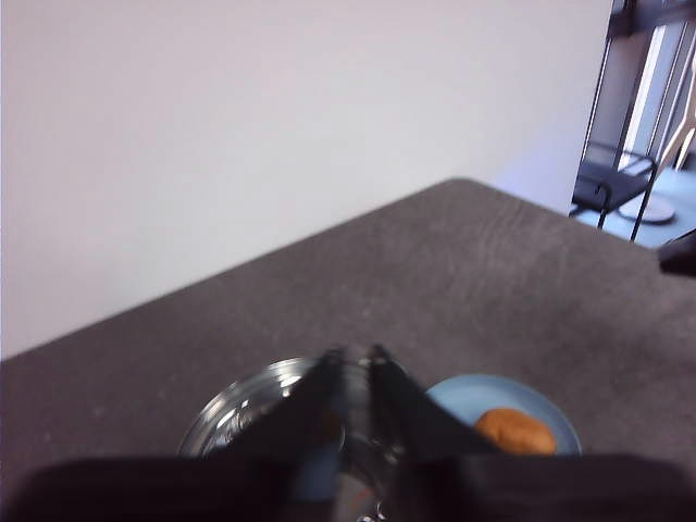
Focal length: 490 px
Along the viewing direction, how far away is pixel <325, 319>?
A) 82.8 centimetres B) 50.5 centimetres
A

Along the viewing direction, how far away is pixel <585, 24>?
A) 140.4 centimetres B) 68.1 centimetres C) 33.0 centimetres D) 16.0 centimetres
A

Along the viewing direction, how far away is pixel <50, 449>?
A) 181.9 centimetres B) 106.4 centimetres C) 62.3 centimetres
C

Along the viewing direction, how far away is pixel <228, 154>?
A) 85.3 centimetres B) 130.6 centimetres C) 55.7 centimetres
A

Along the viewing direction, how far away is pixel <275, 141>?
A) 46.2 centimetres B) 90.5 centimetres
B

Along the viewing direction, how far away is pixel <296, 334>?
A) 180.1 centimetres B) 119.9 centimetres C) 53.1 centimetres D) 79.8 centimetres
D

